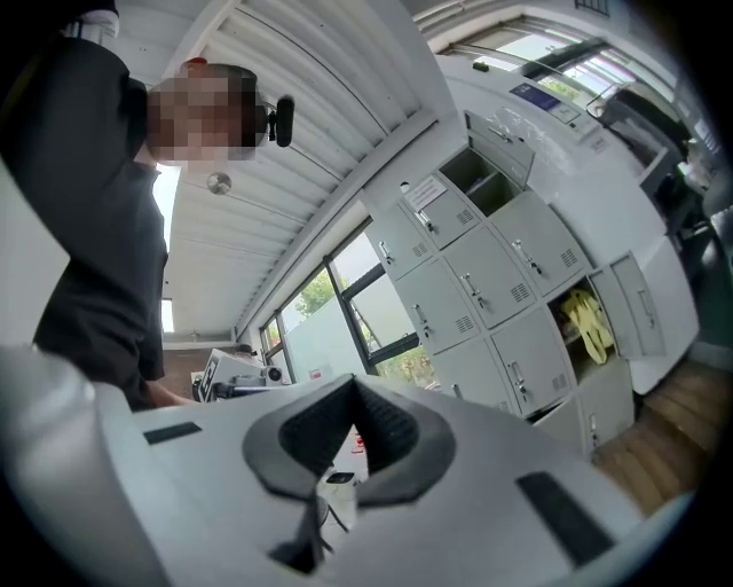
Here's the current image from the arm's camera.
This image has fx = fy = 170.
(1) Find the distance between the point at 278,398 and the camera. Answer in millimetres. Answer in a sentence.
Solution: Looking through the camera, the point at 278,398 is about 73 millimetres away.
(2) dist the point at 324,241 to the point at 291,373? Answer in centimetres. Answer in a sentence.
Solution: The point at 291,373 lies at a distance from the point at 324,241 of about 239.2 centimetres.
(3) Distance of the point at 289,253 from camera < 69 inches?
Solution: no
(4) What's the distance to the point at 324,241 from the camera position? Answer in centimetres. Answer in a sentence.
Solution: Measured from the camera, the point at 324,241 is 221.5 centimetres away.
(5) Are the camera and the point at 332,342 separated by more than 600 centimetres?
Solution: no
